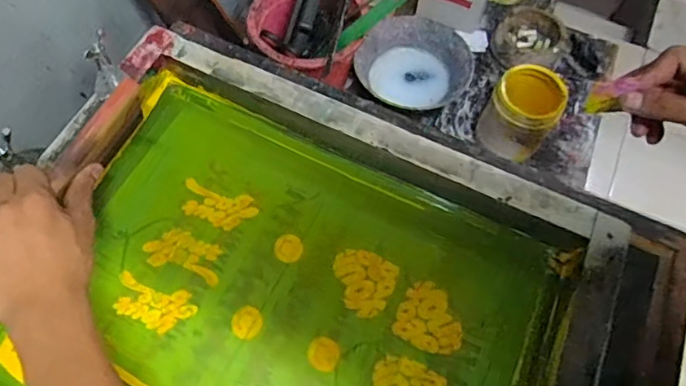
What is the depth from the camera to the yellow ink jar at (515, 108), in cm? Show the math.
Edges: (544, 67), (498, 158)
True span across the view ≈ 12.6 cm
Span in the image = √((544 − 498)² + (158 − 67)²) = 102 px
Focal length ≈ 550 px
Depth = focal length × true span ÷ span in the image = 550 × 12.6 ÷ 102 = 67.9 cm
